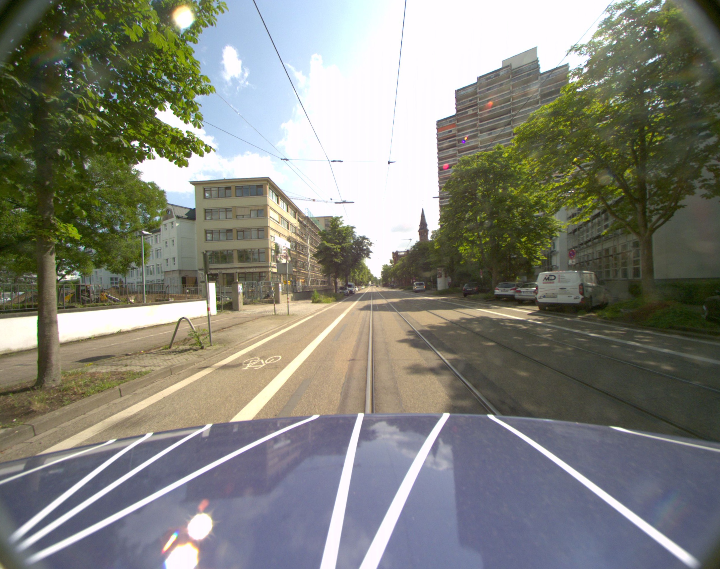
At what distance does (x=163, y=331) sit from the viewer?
1011cm

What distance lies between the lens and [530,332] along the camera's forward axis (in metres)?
7.98

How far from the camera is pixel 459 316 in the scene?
482 inches

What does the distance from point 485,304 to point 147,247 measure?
2331 centimetres

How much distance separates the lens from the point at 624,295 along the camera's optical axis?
57.4 feet

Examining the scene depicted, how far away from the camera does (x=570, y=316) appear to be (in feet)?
36.8

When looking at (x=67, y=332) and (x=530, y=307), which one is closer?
(x=67, y=332)

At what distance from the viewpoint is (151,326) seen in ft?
33.6

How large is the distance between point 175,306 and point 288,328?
5.38 metres

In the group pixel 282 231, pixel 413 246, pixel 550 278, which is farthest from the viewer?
pixel 413 246

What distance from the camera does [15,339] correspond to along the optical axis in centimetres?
634

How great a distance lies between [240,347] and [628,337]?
36.6 feet

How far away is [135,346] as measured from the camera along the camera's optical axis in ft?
25.3

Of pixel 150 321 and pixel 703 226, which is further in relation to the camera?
pixel 703 226

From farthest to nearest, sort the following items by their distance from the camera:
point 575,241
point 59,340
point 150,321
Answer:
1. point 575,241
2. point 150,321
3. point 59,340

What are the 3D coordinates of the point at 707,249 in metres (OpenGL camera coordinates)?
(20.54, 2.21, -15.03)

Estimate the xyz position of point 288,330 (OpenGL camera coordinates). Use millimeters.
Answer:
(-2968, -1747, -10327)

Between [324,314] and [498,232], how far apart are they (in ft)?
49.3

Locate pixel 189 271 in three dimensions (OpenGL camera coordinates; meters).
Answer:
(-37.25, 3.46, -54.72)

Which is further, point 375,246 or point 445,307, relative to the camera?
point 375,246

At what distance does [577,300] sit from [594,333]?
13.7 feet

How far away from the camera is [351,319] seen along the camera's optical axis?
12.4 m

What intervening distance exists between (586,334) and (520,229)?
1596 centimetres
